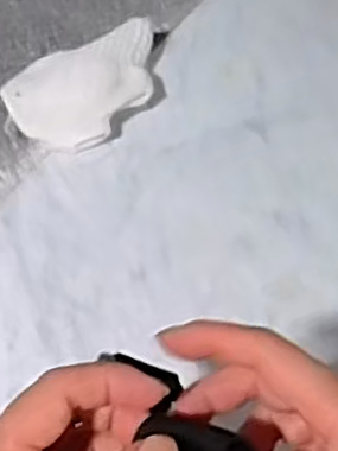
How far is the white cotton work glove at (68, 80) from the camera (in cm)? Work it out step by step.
Edges: (0, 97), (155, 31)
True size ≈ 11.9 cm
Size in pixels = √((155 − 0)² + (97 − 31)²) = 168 px
Focal length ≈ 790 px
Distance = focal length × true size / size in pixels = 790 × 11.9 / 168 = 56.0 cm
